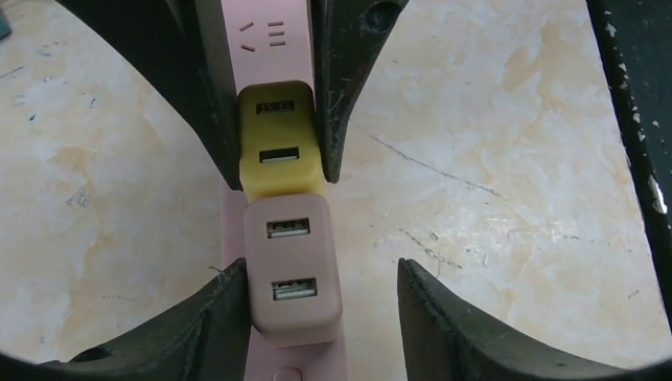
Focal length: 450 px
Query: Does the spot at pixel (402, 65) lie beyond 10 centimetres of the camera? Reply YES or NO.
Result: YES.
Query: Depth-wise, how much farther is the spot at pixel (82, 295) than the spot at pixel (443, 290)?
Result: 9.0 centimetres.
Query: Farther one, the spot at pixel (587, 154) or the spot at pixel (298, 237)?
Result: The spot at pixel (587, 154).
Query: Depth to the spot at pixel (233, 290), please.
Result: 11.4 centimetres.
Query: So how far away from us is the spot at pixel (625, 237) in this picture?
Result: 20.1 centimetres.
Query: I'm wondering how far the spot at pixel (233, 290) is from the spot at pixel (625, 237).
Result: 17.7 centimetres.
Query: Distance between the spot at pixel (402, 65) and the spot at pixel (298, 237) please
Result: 14.7 centimetres.
